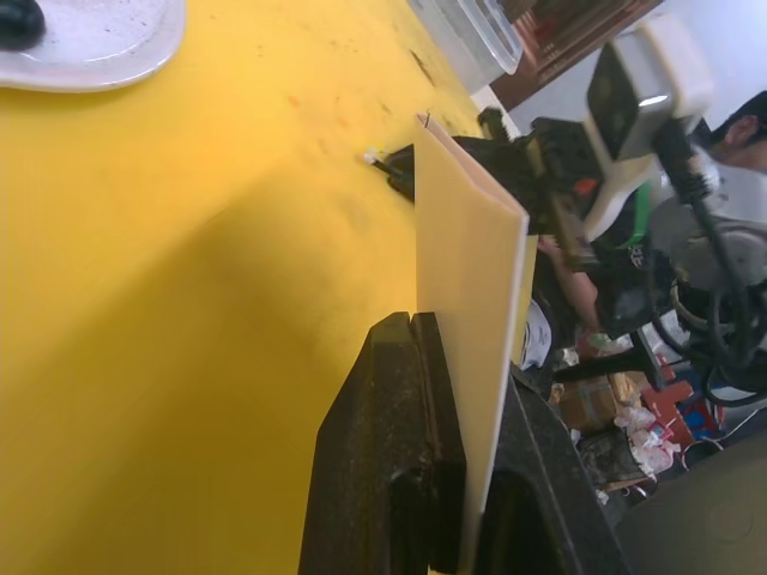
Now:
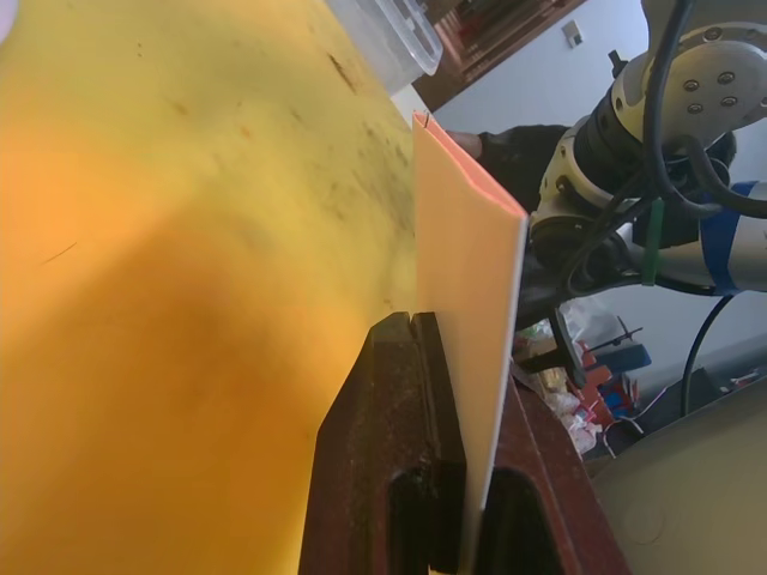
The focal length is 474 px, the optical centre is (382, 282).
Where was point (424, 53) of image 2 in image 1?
[505, 52]
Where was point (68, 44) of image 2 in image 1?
[206, 45]
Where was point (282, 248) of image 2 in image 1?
[375, 226]
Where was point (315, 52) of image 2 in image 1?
[401, 51]
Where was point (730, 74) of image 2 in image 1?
out of view
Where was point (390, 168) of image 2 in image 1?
hidden
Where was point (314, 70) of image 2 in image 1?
[400, 67]
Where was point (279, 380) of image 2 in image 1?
hidden
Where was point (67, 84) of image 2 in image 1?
[207, 77]
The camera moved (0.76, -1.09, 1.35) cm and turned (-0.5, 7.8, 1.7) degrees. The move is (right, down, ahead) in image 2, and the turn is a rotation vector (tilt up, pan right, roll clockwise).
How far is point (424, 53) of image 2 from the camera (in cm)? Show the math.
Same point in image 1: (505, 52)
Lens distortion: small
With the camera's turn undone = (505, 52) rotated by (0.5, -7.8, -1.7) degrees = (432, 50)
Shift in x = 432 - 424 = 8 px, too small to triangulate
Estimated depth ≈ 43.6 cm
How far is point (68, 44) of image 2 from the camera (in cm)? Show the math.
Same point in image 1: (206, 45)
Lens distortion: small
With the camera's turn undone = (206, 45) rotated by (0.5, -7.8, -1.7) degrees = (119, 31)
Shift in x = 119 - 68 = 51 px
Pixels from centre = 119 - 382 = -263 px
Depth = (focal length * move right - pixels from centre * move ahead) / shift = (474 * 0.76 - (-263) * 1.35) / 51 = (360.24 - (-355.05)) / 51 = 715.29 / 51 = 14.0 cm
